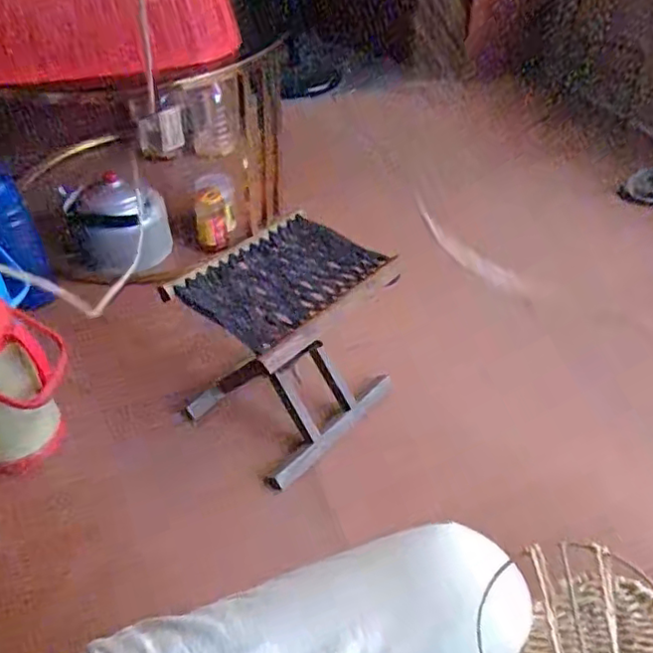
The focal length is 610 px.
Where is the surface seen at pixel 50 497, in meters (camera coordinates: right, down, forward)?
(-0.495, 0.306, 1.047)

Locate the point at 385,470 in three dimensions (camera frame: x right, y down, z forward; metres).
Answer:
(0.107, 0.267, 1.124)

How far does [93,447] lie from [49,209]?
1.901ft

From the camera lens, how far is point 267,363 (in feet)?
2.73

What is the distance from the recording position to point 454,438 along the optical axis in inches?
43.27

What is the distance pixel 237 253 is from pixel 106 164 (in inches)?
41.83

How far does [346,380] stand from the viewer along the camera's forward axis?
3.748 feet

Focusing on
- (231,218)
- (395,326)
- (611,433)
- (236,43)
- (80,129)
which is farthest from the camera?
(80,129)

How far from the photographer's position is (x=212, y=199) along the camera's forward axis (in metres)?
1.44

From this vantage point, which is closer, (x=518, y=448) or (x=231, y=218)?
(x=518, y=448)

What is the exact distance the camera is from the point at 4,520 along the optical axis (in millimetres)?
999

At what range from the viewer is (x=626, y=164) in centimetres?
178.5

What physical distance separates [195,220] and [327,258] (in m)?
0.56

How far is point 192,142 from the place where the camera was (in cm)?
179.2

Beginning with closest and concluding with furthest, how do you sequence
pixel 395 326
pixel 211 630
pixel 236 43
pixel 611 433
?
pixel 211 630
pixel 611 433
pixel 395 326
pixel 236 43

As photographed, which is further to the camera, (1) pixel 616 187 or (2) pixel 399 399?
(1) pixel 616 187

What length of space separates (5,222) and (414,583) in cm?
119.2

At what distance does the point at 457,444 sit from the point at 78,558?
27.93 inches

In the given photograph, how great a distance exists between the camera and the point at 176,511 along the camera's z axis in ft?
3.69

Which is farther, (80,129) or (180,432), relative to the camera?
(80,129)

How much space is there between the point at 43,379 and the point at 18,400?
49 mm

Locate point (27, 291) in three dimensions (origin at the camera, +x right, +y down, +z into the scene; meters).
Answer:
(-0.537, -0.062, 1.060)

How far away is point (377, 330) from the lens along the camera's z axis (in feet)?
3.70
